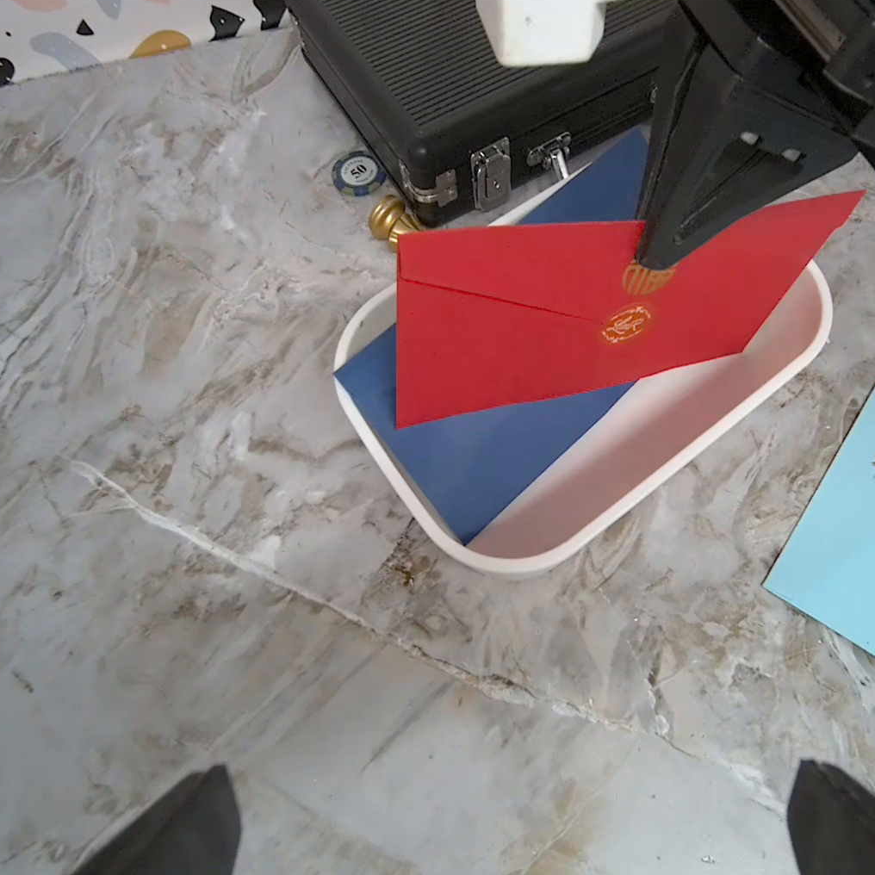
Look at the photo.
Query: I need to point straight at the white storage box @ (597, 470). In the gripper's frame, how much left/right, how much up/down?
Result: The alignment correction needed for the white storage box @ (597, 470) in the gripper's own frame is 4.8 centimetres to the right and 6.1 centimetres down.
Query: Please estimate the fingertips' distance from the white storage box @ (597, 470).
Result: I'd put it at 24.2 centimetres.
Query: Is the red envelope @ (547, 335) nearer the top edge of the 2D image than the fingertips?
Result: Yes.
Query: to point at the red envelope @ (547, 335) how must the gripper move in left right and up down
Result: I'd say 1.5 centimetres to the right and 2.2 centimetres up.
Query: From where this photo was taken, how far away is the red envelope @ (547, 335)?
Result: About 25.6 centimetres.
